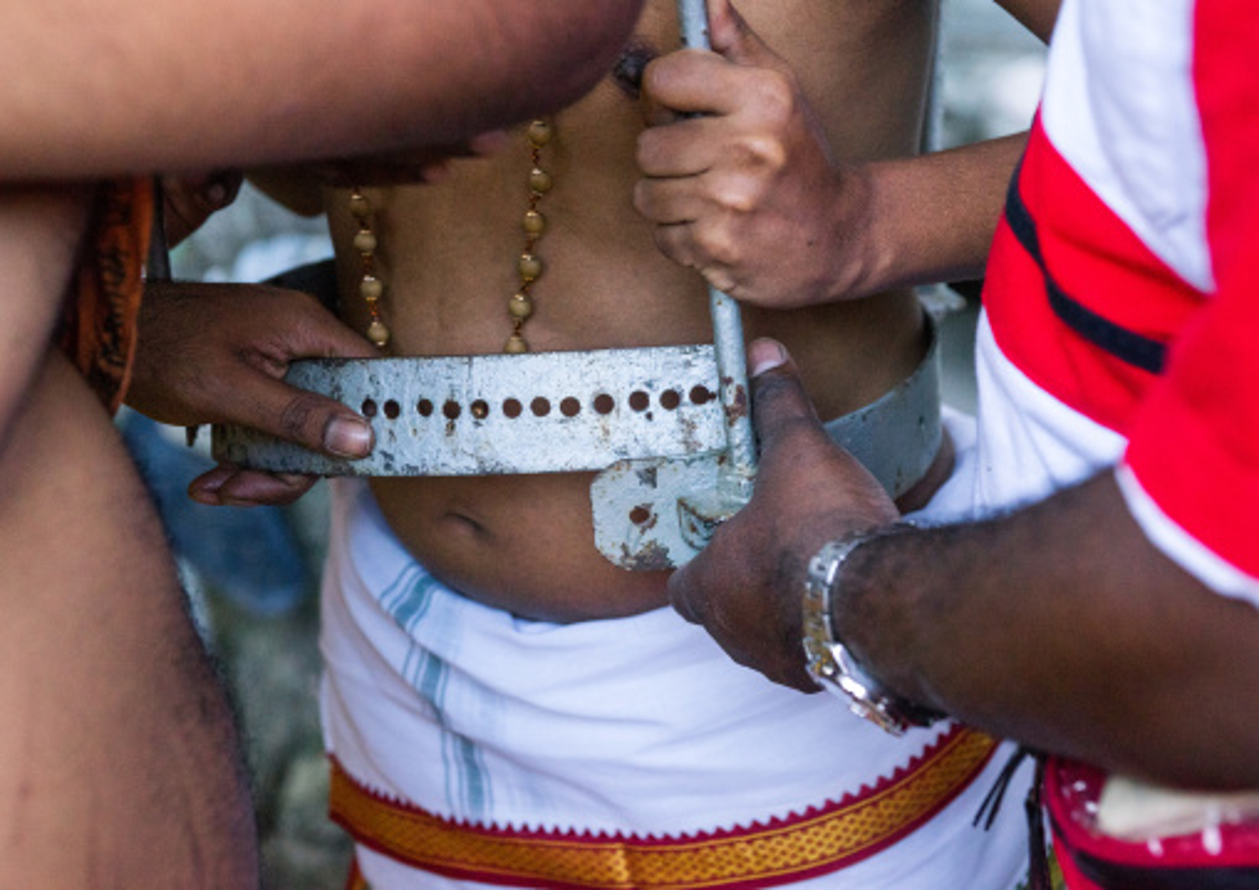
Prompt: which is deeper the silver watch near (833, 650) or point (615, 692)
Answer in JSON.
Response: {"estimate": "point (615, 692)"}

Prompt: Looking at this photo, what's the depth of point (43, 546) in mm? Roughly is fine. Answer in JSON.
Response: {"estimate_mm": 650}

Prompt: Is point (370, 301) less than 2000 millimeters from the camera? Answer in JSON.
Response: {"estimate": true}

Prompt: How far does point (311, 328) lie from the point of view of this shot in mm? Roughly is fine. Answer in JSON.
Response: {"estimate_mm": 892}

